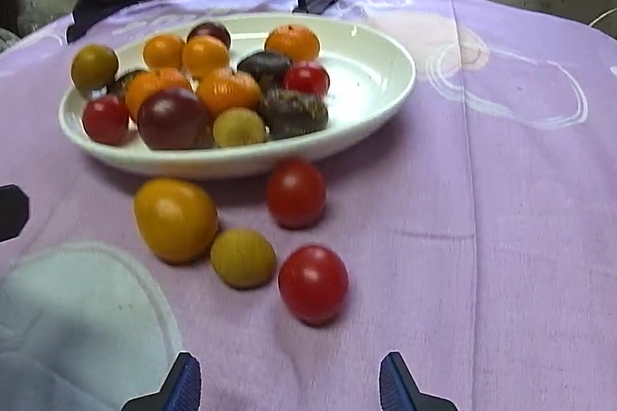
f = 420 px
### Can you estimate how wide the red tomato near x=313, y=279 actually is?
28mm

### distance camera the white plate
300mm

